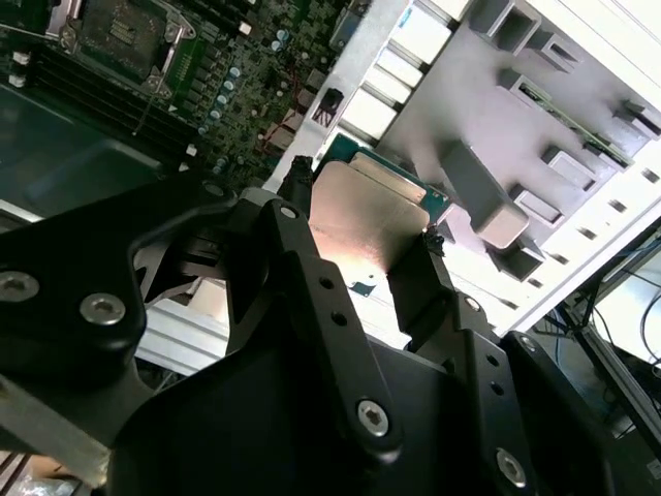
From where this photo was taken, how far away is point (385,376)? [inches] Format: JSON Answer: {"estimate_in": 3.2}
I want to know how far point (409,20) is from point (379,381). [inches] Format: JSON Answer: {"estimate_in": 13.8}
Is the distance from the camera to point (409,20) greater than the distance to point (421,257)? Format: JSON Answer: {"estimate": true}
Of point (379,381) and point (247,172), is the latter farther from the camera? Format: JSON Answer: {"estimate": true}
